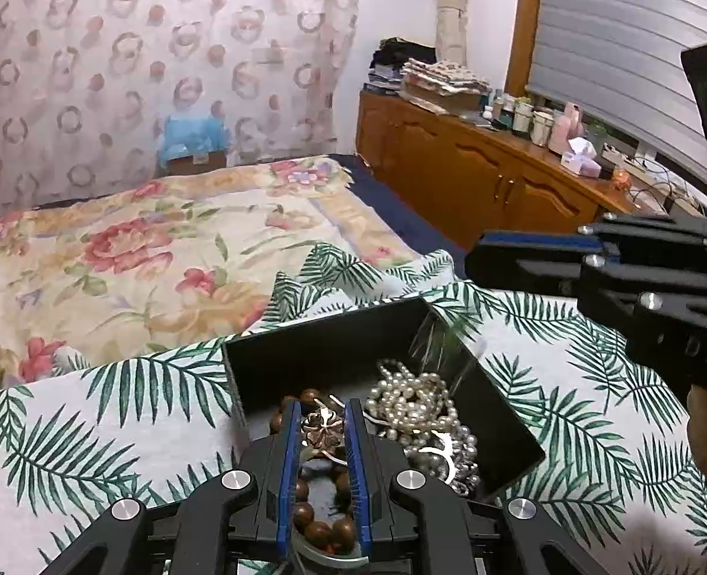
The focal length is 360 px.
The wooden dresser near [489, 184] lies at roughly 1383 mm from the camera.
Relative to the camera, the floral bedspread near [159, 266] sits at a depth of 770 mm.
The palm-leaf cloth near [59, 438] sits 162 mm from the camera.
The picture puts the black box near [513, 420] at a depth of 169 mm.
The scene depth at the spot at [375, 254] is 909 mm.
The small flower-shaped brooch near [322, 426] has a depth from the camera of 191 mm.
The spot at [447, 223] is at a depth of 1671 mm.
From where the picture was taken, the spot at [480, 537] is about 62 mm away.
